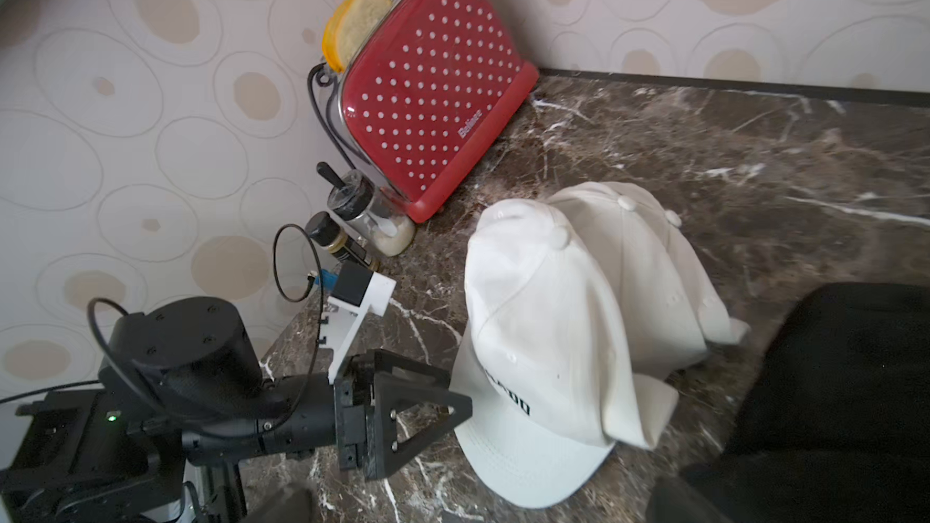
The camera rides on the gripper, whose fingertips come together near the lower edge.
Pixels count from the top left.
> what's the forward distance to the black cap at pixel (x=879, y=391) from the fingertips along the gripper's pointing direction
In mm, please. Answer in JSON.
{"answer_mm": 57}
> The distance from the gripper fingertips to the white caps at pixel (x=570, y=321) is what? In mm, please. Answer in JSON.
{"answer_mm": 120}
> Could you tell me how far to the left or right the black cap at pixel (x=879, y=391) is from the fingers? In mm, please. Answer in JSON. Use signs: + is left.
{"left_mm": -170}
